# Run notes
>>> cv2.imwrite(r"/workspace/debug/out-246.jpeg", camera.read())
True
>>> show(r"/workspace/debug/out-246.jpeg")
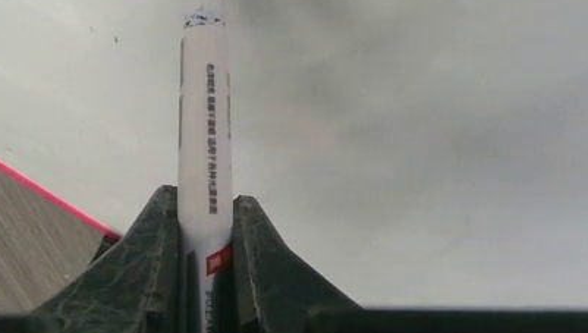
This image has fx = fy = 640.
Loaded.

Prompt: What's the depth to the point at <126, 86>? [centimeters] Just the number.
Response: 22.3

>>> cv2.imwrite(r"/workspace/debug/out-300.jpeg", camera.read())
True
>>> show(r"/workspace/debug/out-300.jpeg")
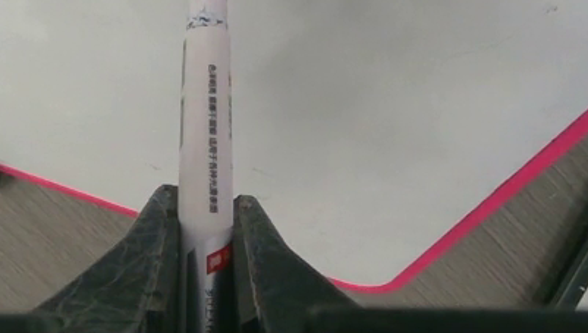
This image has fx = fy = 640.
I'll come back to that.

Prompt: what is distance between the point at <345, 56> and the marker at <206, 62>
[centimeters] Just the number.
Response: 8.7

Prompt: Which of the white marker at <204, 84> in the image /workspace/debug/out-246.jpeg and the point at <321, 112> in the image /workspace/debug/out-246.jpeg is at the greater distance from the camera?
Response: point at <321, 112> in the image /workspace/debug/out-246.jpeg

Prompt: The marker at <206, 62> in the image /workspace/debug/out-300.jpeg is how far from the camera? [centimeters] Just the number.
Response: 12.5

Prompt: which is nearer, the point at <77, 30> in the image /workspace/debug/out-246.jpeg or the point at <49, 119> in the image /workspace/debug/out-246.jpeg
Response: point at <77, 30> in the image /workspace/debug/out-246.jpeg

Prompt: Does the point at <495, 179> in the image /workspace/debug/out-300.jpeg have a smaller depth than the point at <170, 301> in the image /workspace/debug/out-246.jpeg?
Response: No.

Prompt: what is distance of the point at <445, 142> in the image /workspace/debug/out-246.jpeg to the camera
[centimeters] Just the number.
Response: 18.2

